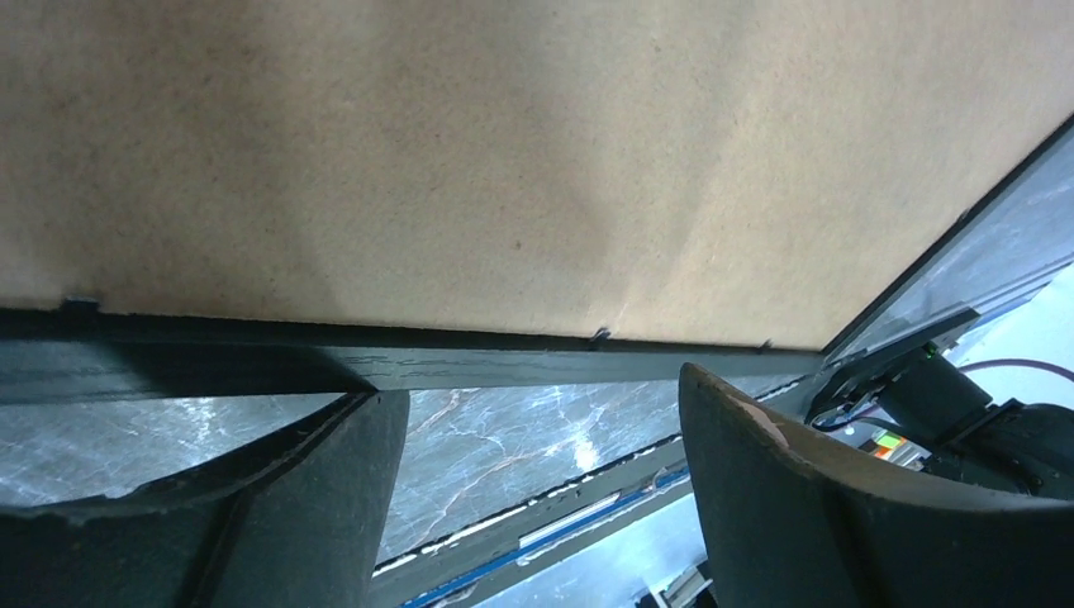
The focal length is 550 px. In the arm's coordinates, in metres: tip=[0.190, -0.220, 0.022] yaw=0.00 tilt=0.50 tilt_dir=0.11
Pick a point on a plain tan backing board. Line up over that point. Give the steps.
Plain tan backing board: pixel (673, 170)
Spot straight below the gripper: (523, 351)
Error right in the image ≈ 0.044 m
Error up in the image ≈ 0.044 m
Image right, in the arm's axes = (cos(yaw), sin(yaw)) = (cos(0.00), sin(0.00)) = (1.000, 0.000)
Image up, in the arm's axes = (-sin(yaw), cos(yaw)) = (0.000, 1.000)
Move = error right * image right + error up * image up = 0.044 * (1.000, 0.000) + 0.044 * (0.000, 1.000) = (0.044, 0.044) m
New position = tip + move = (0.190, -0.220) + (0.044, 0.044) = (0.234, -0.176) m
Distance to move = sqrt(0.044^2 + 0.044^2) = 0.062 m
Already lined up (within 0.02 m)? 0.062 >= 0.02, so no
